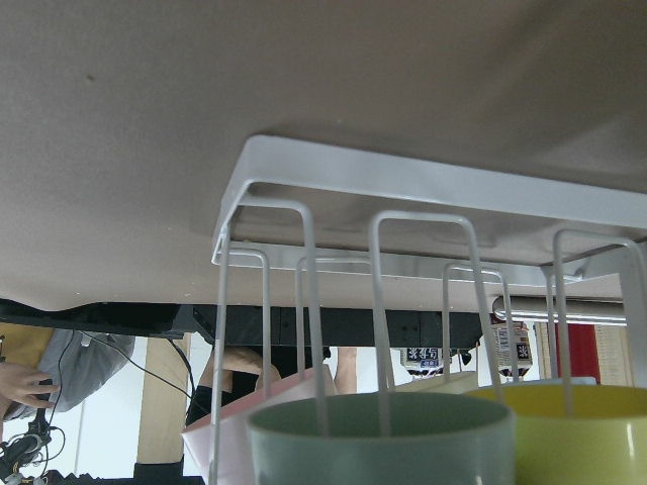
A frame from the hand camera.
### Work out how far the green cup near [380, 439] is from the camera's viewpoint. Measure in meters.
0.103

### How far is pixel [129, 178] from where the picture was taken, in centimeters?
17.3

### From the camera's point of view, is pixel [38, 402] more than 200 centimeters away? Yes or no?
no

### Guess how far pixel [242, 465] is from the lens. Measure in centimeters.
19.3

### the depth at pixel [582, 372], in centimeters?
66.4

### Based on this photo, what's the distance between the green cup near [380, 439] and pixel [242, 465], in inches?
4.4

